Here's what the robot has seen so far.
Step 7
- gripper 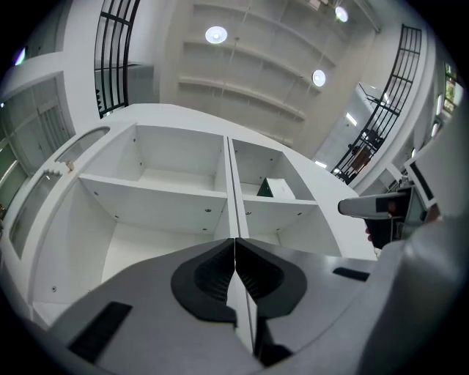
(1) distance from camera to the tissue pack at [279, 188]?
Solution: Around 311 millimeters.
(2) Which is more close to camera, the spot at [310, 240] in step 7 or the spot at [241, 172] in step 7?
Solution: Pretty sure it's the spot at [310, 240] in step 7.
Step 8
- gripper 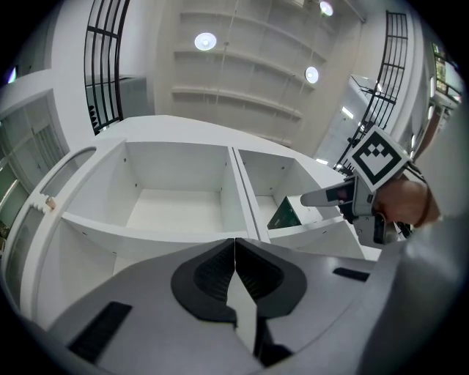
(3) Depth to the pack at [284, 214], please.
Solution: The camera is 263 millimeters from the pack at [284, 214].
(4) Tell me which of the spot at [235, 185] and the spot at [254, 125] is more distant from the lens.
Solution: The spot at [254, 125], by depth.
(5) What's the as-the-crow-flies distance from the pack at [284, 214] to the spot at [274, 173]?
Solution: approx 253 millimeters
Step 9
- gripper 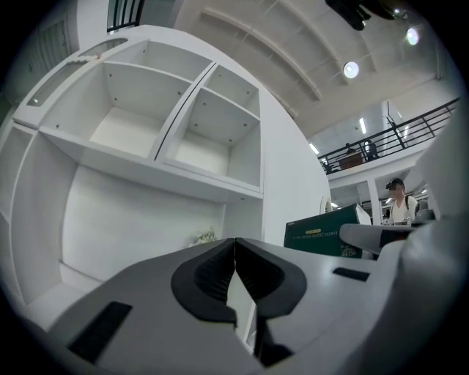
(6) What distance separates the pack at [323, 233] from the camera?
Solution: 135 millimeters.
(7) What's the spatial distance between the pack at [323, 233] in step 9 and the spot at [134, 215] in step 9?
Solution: Just about 523 millimeters.
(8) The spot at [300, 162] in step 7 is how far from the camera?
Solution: 1164 millimeters, roughly.
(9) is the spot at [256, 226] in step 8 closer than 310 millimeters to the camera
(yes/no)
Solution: Yes
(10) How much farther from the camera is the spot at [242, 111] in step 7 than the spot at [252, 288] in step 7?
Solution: Close to 3697 millimeters.
